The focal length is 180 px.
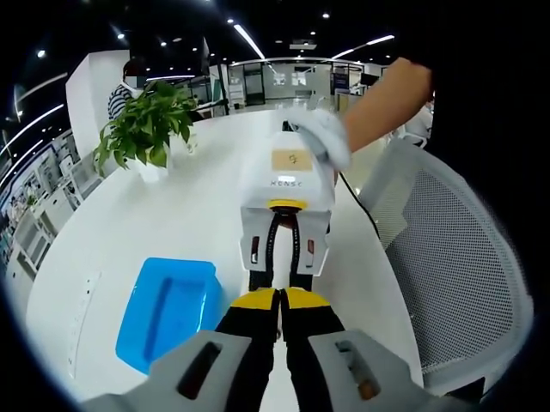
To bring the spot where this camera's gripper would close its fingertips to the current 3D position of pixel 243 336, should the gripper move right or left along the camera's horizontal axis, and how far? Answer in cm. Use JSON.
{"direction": "left", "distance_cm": 1.7}

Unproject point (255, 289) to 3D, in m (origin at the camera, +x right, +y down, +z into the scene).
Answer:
(-0.023, 0.082, 0.164)

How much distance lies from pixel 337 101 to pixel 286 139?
571.9 centimetres

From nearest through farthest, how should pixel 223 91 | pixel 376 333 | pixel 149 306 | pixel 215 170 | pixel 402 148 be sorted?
pixel 376 333 < pixel 149 306 < pixel 402 148 < pixel 215 170 < pixel 223 91

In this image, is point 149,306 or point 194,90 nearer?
point 149,306

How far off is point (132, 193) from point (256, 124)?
83.5cm

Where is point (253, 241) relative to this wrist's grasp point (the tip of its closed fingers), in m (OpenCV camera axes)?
(-0.028, -0.025, 0.056)

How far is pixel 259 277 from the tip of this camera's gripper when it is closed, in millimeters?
57

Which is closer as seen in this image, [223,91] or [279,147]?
[279,147]

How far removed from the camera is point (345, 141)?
11.5 cm

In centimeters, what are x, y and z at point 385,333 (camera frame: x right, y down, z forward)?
(13.7, 16.3, 16.0)

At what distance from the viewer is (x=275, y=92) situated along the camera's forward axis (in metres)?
5.13

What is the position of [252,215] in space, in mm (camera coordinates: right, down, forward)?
(-25, 8, 171)

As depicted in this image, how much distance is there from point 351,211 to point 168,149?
55.0cm

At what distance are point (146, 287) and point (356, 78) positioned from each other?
632.1 centimetres

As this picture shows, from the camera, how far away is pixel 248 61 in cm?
441.8

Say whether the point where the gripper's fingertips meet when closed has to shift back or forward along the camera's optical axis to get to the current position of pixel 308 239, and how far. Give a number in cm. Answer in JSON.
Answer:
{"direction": "forward", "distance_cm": 5.3}

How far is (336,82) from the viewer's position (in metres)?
4.50

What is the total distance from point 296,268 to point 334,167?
0.10 metres

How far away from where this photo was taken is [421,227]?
23.2 centimetres

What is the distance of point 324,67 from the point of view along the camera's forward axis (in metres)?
4.45

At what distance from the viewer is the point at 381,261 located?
9.90 inches

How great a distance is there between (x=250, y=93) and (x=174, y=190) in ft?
19.77

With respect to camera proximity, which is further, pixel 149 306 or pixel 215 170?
pixel 215 170

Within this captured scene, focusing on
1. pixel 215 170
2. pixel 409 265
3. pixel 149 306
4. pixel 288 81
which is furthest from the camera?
pixel 288 81

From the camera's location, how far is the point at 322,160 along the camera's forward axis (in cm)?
12.3

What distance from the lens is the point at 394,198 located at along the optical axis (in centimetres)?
30.6
